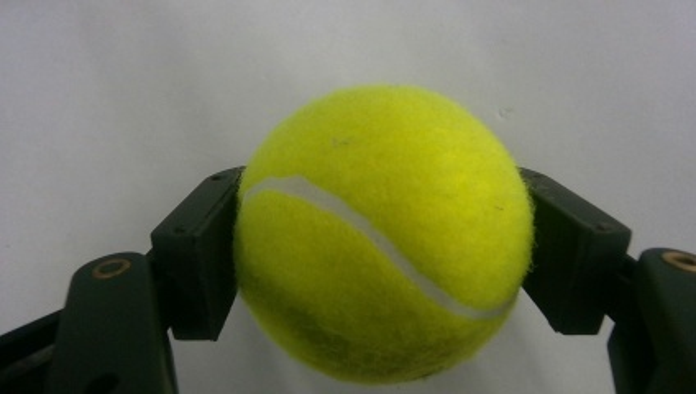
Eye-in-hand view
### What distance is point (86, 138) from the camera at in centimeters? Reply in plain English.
It's 13 cm away.

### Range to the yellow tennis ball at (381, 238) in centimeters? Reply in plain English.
Roughly 6 cm.

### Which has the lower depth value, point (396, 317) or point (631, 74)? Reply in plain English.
Point (396, 317) is the nearer one.

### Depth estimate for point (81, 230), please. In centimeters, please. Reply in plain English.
It's 13 cm away.

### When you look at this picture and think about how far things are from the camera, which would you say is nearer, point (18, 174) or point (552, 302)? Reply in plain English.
Point (552, 302), by the look of it.

